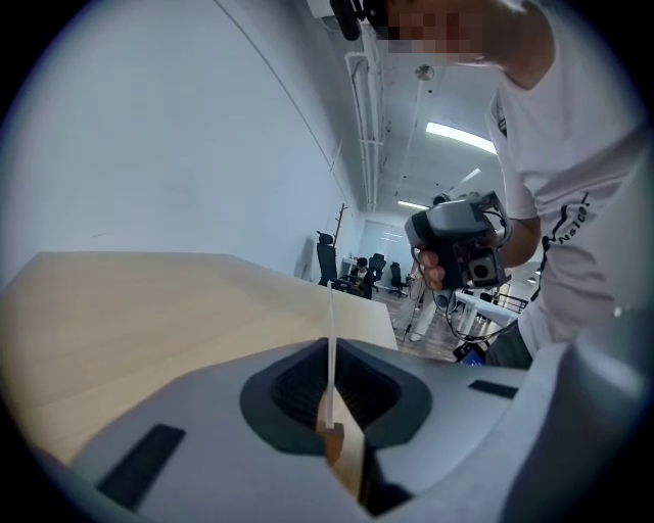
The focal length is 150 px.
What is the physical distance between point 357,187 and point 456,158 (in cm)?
240.2

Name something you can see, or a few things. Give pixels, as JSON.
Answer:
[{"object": "card", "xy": [329, 352]}]

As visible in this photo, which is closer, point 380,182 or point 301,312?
point 301,312

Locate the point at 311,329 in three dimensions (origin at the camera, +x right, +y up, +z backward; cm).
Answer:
(-3.6, -15.2, -33.3)

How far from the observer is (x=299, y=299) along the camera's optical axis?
1.633 ft

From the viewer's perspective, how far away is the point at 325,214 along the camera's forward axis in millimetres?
2323

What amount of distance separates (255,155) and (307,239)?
1196 mm

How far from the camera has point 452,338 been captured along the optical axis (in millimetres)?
2159

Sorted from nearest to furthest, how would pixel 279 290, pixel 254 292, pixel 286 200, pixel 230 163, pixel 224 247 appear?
1. pixel 254 292
2. pixel 279 290
3. pixel 230 163
4. pixel 224 247
5. pixel 286 200

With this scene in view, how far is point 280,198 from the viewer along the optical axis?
49.49 inches

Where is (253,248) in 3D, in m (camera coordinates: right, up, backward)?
(-0.569, 0.109, -1.131)

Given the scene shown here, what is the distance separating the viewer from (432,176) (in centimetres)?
322.7

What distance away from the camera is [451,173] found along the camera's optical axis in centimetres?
281.1

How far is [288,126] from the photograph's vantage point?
1.015 metres

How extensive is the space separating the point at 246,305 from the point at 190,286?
0.178 meters

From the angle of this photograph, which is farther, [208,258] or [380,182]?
[380,182]

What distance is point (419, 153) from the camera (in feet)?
8.859

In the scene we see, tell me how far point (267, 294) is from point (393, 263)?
442.4 centimetres
